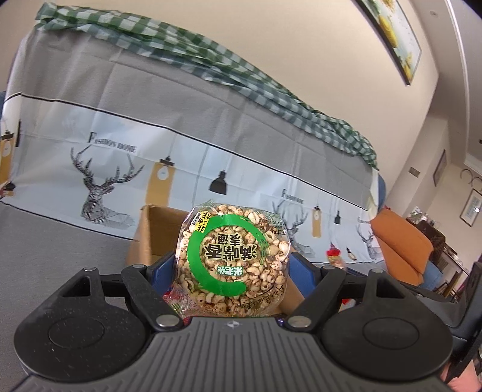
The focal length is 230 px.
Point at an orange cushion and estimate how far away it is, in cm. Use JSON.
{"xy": [395, 232], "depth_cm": 109.3}
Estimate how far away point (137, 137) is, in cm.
49.4
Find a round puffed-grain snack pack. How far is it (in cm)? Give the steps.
Position in the image: (233, 251)
Edges: (175, 255), (288, 273)
Apparent size = sqrt((288 - 175)^2 + (273 - 255)^2) = 114 px
True size ≈ 7.2 cm
Distance from the camera = focal length * true size / apparent size = 230 * 7.2 / 114 = 14.5 cm
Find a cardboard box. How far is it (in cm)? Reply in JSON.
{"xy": [158, 230], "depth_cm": 35.2}
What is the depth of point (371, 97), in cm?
102.1
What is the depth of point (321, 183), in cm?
87.5
